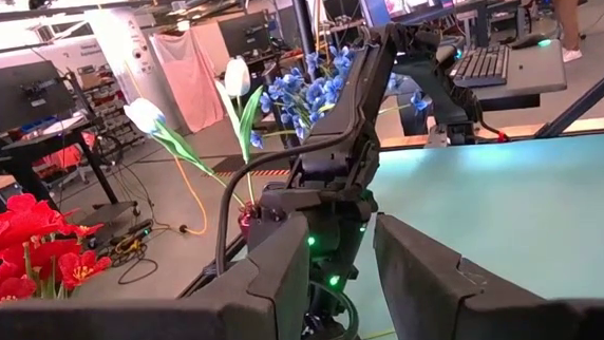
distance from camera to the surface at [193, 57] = 5.55 m
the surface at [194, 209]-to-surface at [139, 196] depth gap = 0.56 m
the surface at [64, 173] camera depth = 3.98 m
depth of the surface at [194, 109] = 5.65 m
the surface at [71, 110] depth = 3.03 m
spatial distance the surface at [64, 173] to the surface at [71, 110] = 1.31 m
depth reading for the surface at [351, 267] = 0.35 m
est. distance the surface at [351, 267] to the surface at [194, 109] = 5.70 m
